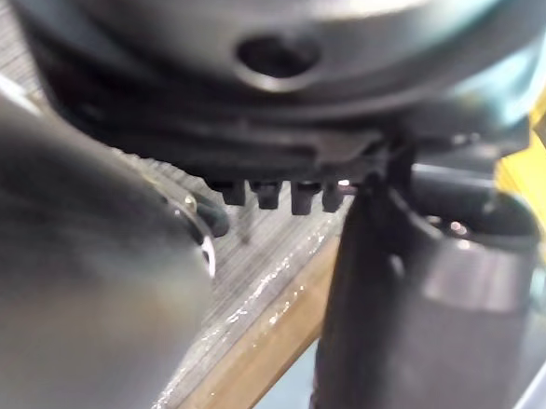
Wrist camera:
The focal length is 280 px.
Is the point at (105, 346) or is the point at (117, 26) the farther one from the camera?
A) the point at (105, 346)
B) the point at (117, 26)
A)

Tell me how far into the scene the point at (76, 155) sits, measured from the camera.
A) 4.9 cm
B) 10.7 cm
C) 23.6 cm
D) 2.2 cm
B)

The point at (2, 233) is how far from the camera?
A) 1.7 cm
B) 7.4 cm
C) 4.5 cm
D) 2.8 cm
B)

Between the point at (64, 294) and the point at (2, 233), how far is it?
2.3 cm

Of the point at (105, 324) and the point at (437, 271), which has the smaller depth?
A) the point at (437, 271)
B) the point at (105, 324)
A)

